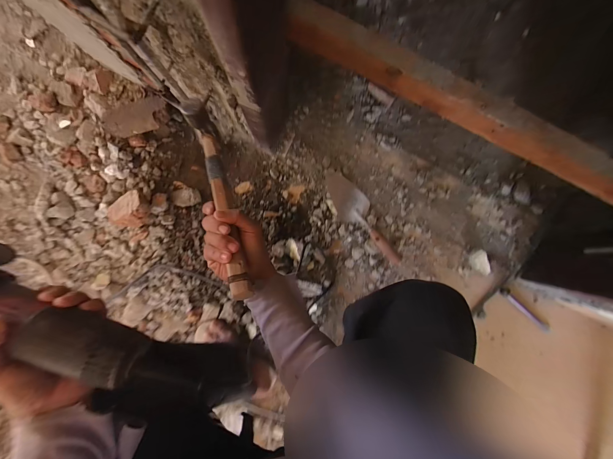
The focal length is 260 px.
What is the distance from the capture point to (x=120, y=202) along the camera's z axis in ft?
2.07

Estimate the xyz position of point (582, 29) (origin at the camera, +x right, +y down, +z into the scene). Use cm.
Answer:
(70.6, -51.2, 66.5)

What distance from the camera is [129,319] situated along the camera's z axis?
67.3 centimetres

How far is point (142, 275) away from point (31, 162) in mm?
417

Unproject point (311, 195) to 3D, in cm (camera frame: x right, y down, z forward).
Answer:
(1.4, -9.6, 72.6)

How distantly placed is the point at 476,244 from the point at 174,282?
2.748 ft

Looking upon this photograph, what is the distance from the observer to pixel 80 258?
0.67m

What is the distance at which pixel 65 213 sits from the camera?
0.66 m

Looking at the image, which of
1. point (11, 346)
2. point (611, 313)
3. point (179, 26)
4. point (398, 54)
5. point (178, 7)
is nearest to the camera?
point (11, 346)

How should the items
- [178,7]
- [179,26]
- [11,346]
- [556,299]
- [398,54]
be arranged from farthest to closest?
1. [556,299]
2. [398,54]
3. [179,26]
4. [178,7]
5. [11,346]

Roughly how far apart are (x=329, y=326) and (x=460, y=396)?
439mm

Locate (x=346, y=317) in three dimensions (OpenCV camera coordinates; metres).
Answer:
(0.098, 0.213, 0.631)

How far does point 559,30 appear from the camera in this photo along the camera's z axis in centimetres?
67.6

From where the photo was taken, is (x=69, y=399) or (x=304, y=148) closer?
(x=69, y=399)

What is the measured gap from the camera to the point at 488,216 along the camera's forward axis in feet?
2.48

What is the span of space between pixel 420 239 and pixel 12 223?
1.09 m

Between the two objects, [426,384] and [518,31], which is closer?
[426,384]

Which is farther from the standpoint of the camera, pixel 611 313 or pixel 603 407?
pixel 603 407

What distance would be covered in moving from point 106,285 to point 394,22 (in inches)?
40.99

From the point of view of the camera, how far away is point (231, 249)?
32.6 centimetres

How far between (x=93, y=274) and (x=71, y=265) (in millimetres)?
50

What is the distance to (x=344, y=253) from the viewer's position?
0.73 metres

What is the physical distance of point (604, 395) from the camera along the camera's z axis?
793 millimetres
